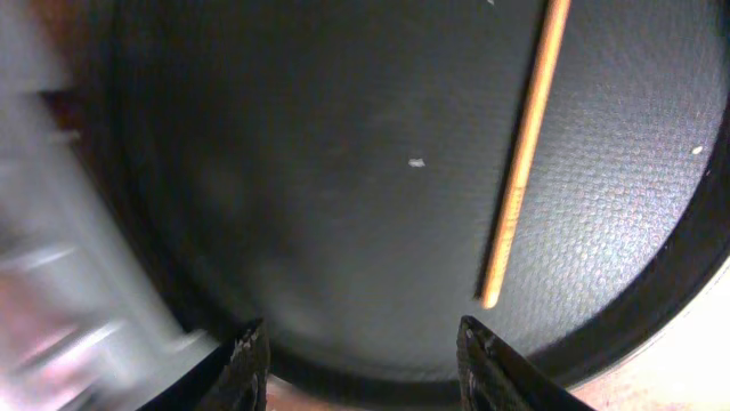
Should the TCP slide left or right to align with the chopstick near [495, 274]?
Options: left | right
right
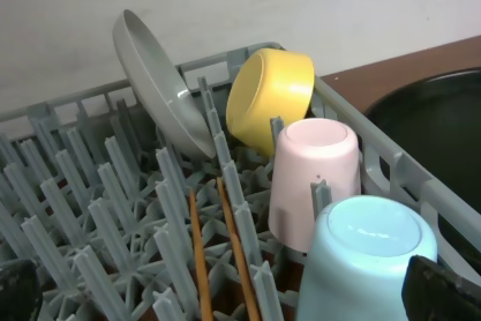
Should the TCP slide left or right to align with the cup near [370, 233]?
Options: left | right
right
